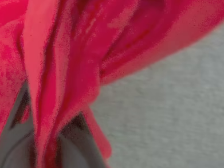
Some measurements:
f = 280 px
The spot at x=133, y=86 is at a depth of 0.173 m.
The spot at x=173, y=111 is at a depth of 0.177 m.
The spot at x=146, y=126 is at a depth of 0.175 m.
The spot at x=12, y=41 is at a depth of 0.138 m.
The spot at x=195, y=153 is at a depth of 0.180 m.
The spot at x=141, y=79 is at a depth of 0.173 m.
